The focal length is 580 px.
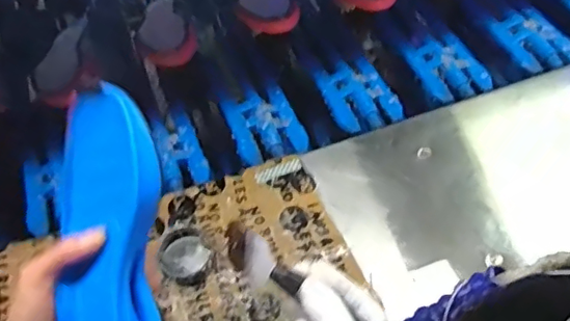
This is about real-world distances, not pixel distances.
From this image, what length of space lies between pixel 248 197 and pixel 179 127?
6.47 inches

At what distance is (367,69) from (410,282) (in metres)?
0.349

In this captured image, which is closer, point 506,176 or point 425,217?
point 425,217

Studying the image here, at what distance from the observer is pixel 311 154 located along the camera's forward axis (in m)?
0.719

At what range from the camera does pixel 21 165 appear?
78.6 centimetres

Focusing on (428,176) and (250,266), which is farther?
(428,176)

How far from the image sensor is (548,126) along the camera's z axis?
0.734 meters

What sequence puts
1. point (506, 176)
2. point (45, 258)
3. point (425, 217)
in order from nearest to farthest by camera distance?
point (45, 258)
point (425, 217)
point (506, 176)

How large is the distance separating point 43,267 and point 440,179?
464 mm

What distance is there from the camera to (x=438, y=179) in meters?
0.699

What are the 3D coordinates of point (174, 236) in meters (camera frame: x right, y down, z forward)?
(-0.123, 0.084, 0.652)

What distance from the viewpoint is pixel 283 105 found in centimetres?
82.7

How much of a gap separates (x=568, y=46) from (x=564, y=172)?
0.763ft

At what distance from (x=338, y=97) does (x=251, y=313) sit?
1.116ft

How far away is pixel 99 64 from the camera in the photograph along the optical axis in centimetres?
86.5

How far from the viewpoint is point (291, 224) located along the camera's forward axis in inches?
26.35

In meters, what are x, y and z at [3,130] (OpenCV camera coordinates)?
(-0.389, -0.042, 0.800)

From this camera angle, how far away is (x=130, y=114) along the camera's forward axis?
393 mm

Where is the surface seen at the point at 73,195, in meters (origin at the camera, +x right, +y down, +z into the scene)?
(-0.157, 0.026, 0.431)

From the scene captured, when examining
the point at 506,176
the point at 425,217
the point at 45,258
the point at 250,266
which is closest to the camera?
the point at 45,258

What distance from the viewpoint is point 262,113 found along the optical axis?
0.799m

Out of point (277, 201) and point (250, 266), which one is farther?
point (277, 201)

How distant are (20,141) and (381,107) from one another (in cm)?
49.7
